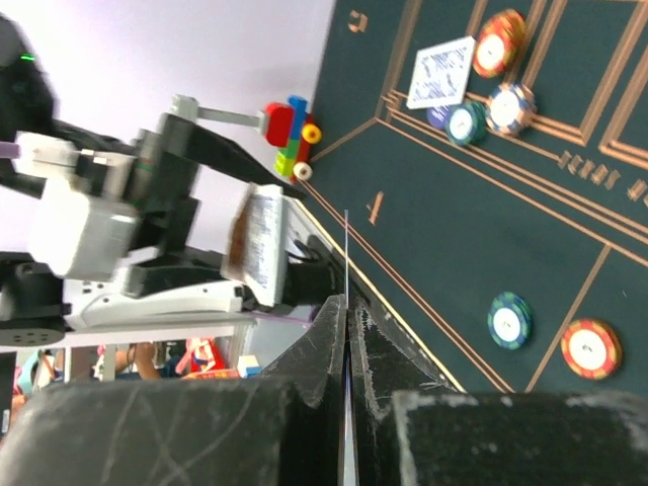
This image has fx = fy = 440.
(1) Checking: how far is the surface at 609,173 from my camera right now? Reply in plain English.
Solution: Its depth is about 29.8cm.
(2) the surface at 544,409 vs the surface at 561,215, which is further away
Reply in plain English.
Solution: The surface at 561,215.
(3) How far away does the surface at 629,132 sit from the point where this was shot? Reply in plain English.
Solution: It's 28.6cm away.
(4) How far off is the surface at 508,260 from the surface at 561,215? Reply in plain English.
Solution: The distance is about 6.2cm.
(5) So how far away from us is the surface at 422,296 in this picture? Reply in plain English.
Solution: 47.7cm or so.
